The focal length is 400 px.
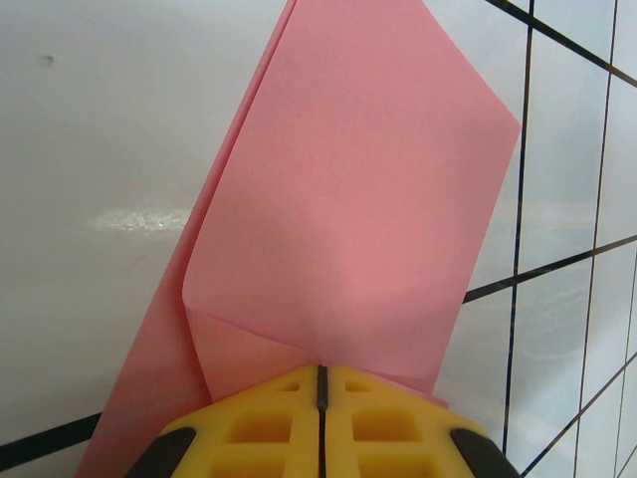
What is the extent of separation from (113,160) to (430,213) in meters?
0.087

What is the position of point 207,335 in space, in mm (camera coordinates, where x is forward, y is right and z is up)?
(76, -21, -18)

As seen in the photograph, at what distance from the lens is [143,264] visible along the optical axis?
0.222 feet

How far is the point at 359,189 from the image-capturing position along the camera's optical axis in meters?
0.098

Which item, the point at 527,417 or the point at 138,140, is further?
the point at 527,417

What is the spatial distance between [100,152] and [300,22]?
4.9 cm

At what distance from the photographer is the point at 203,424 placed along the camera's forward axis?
6.6 centimetres

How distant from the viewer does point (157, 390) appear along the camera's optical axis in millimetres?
71

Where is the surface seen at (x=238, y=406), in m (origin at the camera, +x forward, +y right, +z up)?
(0.072, -0.014, -0.030)

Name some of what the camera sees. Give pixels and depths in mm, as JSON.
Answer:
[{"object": "paper", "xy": [333, 239], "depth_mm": 94}]

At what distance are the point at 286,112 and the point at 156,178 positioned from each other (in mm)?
31

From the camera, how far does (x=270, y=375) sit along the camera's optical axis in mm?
87

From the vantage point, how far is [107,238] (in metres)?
0.064

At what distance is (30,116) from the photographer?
56 millimetres

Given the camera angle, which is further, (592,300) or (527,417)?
(592,300)

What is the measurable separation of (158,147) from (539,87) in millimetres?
156

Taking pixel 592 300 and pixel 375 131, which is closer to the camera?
pixel 375 131

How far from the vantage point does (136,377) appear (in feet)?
0.226
